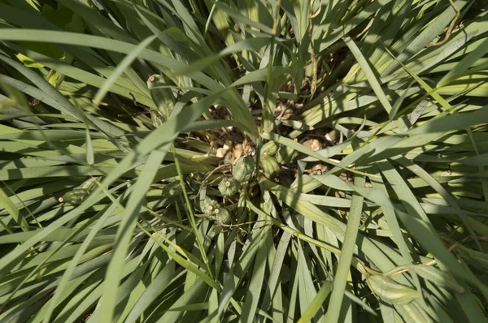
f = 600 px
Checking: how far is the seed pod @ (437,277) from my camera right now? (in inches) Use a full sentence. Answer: The estimated depth of the seed pod @ (437,277) from the camera is 18.6 inches.
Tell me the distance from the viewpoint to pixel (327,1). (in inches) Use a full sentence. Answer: In this image, the depth of pixel (327,1) is roughly 23.9 inches.
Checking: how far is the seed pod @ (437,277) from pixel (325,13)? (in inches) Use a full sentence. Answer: Taking depth into account, the seed pod @ (437,277) and pixel (325,13) are 11.6 inches apart.
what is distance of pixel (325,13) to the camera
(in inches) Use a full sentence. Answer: The camera depth at pixel (325,13) is 24.3 inches.
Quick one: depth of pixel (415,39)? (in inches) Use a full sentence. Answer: Measured from the camera, pixel (415,39) is 24.3 inches away.
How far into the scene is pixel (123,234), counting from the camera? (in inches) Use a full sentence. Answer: Pixel (123,234) lies at roughly 16.4 inches from the camera.
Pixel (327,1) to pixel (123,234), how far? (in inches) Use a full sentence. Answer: The vector from pixel (327,1) to pixel (123,234) has a length of 13.1 inches.
